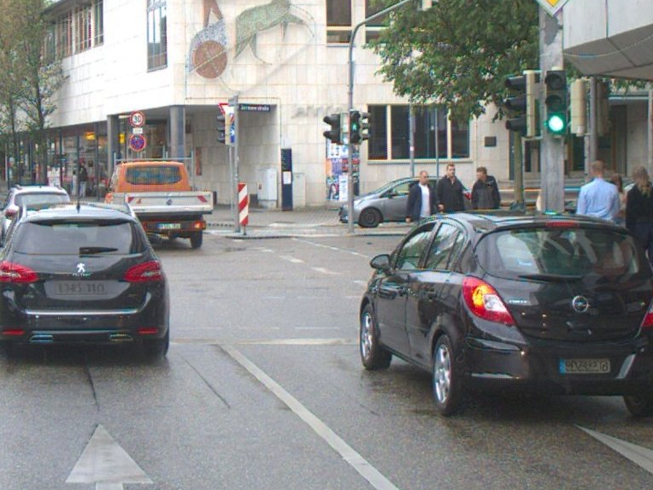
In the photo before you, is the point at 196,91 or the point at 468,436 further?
the point at 196,91

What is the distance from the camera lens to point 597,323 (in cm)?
986

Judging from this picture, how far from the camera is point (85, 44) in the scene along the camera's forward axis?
2754 inches

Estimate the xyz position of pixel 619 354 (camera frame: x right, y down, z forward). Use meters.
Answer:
(1.99, 0.71, 9.85)

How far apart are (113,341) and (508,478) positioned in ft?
17.0

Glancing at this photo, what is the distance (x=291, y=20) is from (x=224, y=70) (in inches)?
127

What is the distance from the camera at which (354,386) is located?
38.3ft

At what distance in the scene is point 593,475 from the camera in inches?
326

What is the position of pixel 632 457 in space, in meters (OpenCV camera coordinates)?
(1.89, 1.26, 8.98)

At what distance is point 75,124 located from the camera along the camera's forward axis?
72.1 metres

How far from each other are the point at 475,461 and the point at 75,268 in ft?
16.2

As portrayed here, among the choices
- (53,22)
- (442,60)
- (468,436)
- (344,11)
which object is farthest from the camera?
(53,22)

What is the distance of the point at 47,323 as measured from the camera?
12.3 meters

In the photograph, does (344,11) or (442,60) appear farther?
(344,11)

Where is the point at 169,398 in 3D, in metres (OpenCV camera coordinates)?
(-1.23, 1.16, 10.82)

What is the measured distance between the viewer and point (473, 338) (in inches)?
391

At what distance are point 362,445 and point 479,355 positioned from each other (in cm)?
123

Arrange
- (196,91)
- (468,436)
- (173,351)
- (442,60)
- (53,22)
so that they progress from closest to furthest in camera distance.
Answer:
(468,436) → (173,351) → (442,60) → (196,91) → (53,22)

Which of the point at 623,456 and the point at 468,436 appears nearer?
the point at 623,456

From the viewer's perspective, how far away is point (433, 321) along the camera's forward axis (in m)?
9.90

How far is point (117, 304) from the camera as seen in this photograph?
41.0ft

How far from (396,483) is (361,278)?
16082 mm

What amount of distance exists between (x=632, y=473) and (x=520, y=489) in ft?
2.86
